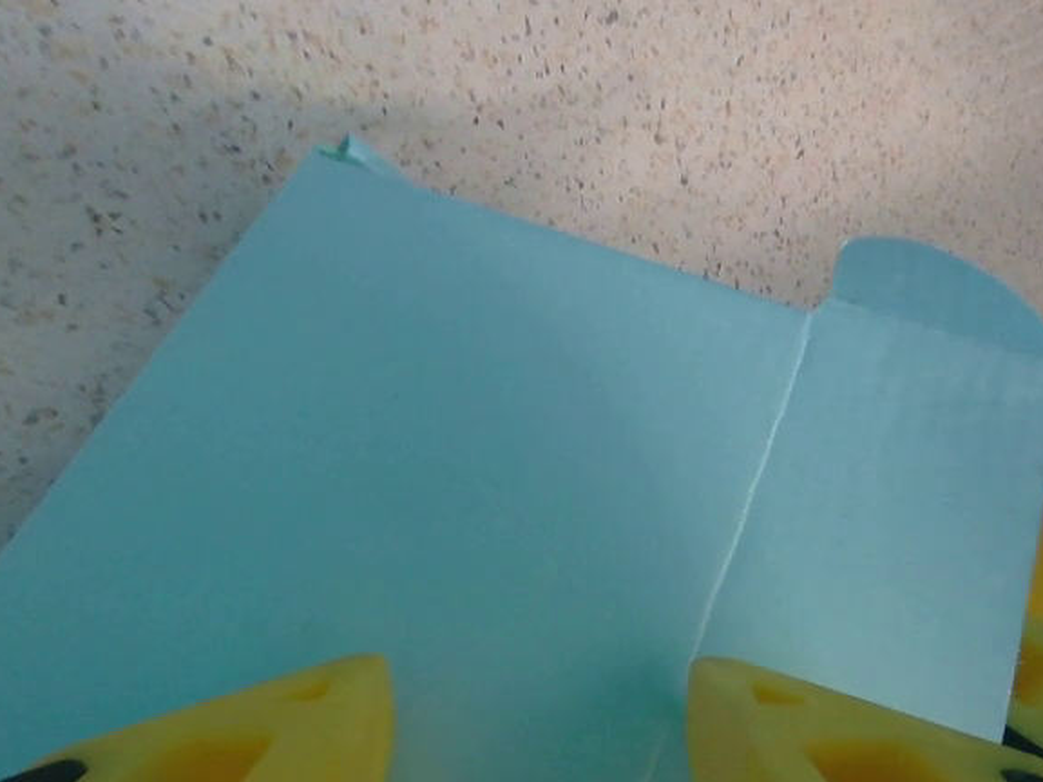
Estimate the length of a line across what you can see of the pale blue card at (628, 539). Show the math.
Physical size ≈ 15.0 cm
Endpoints: (71, 465), (1026, 592)
Apparent size = sqrt((1026 - 71)^2 + (592 - 465)^2) = 963 px
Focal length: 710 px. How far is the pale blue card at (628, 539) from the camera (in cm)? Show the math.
Distance from the camera = focal length * physical size / apparent size = 710 * 15.0 / 963 = 11.1 cm
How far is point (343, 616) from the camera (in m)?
0.104
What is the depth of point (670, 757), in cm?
9.5
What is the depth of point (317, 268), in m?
0.129
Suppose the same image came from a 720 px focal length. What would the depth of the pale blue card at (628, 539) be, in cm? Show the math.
Distance from the camera = focal length * physical size / apparent size = 720 * 15.0 / 963 = 11.2 cm
